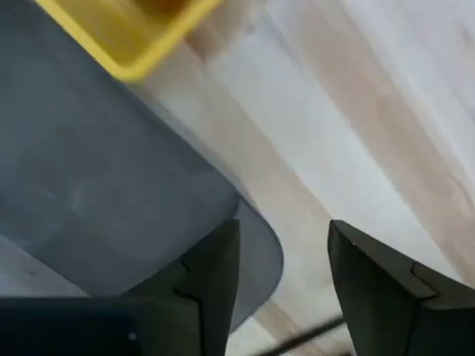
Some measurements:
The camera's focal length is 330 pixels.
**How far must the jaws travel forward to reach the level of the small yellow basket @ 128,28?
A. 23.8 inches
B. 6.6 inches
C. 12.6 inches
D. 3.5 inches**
D. 3.5 inches

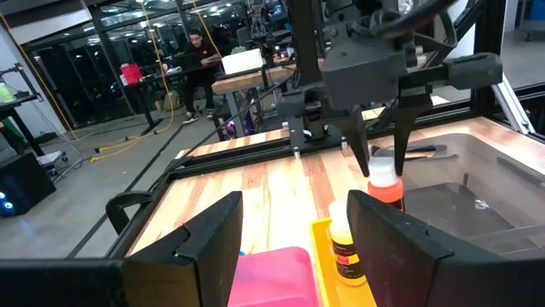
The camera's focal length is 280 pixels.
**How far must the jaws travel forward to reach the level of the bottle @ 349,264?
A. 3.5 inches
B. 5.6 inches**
B. 5.6 inches

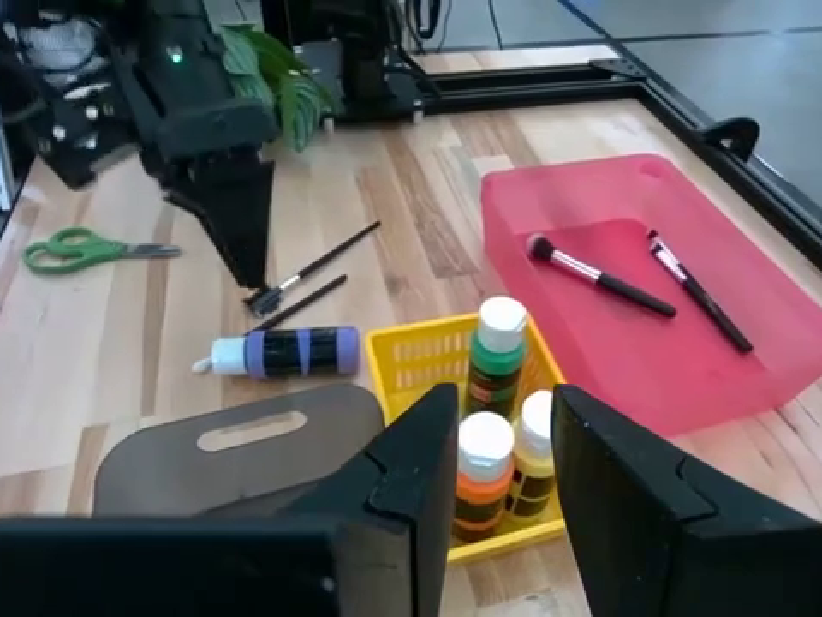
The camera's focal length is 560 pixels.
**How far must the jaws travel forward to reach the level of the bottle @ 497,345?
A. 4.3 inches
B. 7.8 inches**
B. 7.8 inches

